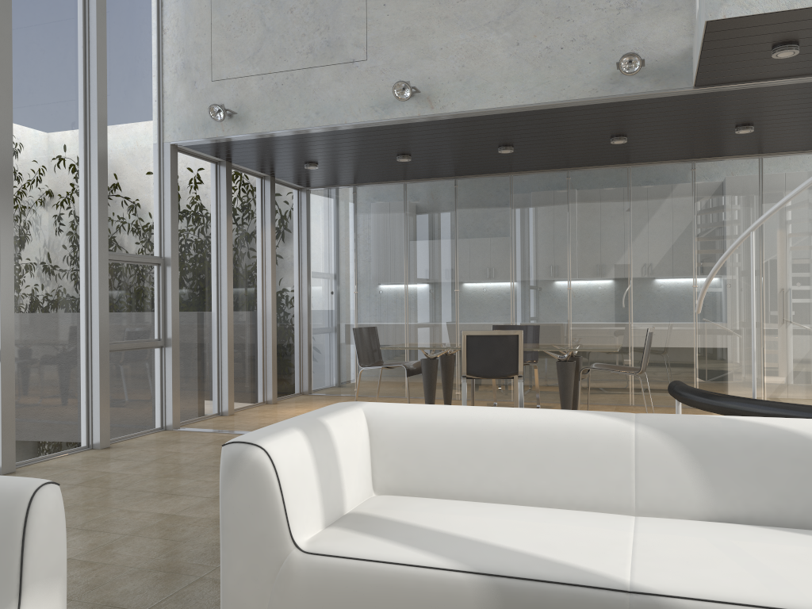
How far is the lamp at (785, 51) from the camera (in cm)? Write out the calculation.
Endpoints: (771, 54), (799, 47)
True span ≈ 17.9 cm
Span in the image = √((799 − 771)² + (54 − 47)²) = 29 px
Focal length ≈ 700 px
Distance = focal length × true span / span in the image = 700 × 17.9 / 29 = 432.1 cm
